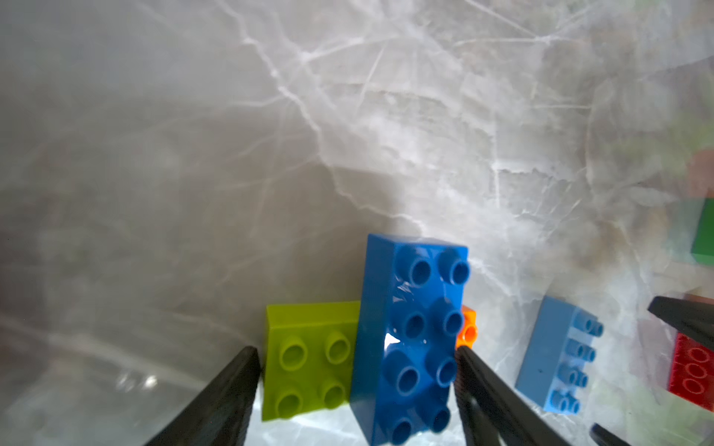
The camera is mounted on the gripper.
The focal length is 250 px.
Prompt: If the gripper has to reach the lime square brick at <311, 330>, which way should it move vertically in the image, up or down?
Response: up

Prompt: Horizontally, is the blue brick at <415, 270> to the left or right of the gripper in the frame?
Response: right

Prompt: To close up the space between the gripper and the lime square brick at <311, 330>, which way should the gripper move sideways?
Response: left

